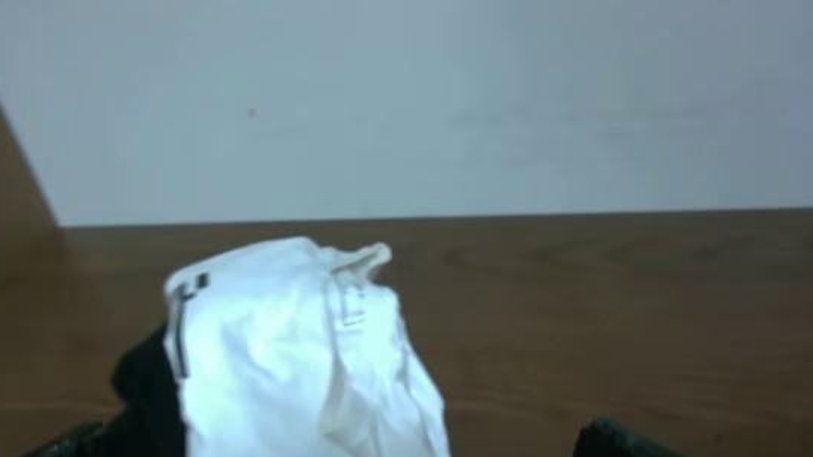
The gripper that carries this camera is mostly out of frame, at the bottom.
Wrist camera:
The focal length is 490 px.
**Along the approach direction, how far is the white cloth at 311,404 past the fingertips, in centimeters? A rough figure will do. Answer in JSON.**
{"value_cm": 18}

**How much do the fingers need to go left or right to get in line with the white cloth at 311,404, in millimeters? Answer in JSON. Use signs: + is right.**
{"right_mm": -23}

